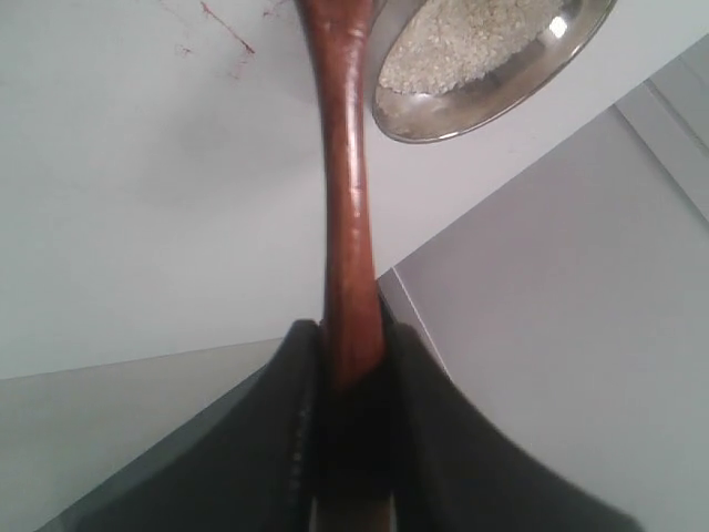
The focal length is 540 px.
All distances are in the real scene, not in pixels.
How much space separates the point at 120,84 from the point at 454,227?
89.9 cm

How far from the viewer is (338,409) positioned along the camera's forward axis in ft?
0.324

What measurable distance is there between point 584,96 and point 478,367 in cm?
64.2

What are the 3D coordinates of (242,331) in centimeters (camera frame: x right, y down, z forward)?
(-12.8, 10.5, 63.0)

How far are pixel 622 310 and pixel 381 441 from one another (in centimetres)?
92.6

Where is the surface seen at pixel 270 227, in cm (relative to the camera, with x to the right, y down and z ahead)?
(-7.0, -1.1, 46.7)

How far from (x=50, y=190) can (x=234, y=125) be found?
111 mm

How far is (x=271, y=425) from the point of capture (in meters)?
0.080

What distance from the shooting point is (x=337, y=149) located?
4.14 inches

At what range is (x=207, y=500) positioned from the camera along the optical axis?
6.1cm

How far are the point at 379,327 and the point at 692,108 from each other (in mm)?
957

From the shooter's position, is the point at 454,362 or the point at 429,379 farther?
the point at 454,362

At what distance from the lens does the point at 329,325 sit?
10.2 cm

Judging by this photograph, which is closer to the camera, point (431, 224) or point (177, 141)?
point (177, 141)

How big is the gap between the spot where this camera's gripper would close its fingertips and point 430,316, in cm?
103.8

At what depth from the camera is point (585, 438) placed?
93.4 centimetres

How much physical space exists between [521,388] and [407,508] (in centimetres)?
99.7

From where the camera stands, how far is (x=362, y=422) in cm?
9.9

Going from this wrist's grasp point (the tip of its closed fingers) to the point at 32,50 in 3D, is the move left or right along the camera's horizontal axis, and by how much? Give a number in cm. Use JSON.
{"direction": "left", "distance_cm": 14.0}

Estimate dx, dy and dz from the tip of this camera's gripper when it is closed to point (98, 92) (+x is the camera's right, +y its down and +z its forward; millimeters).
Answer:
(-127, -106, 155)

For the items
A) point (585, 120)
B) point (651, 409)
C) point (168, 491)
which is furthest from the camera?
point (651, 409)

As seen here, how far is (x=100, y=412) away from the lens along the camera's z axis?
0.590 meters

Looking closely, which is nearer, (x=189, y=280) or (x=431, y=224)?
(x=189, y=280)

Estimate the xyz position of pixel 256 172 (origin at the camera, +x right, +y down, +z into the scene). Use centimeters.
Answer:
(-6.9, -4.9, 39.2)

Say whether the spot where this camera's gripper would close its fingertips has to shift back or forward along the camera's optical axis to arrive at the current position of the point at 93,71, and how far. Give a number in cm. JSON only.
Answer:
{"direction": "forward", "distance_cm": 14.4}

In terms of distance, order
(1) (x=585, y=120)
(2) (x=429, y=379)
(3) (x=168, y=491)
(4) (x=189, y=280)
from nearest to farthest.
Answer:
(3) (x=168, y=491), (2) (x=429, y=379), (4) (x=189, y=280), (1) (x=585, y=120)

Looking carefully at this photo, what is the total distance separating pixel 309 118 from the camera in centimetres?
37.0
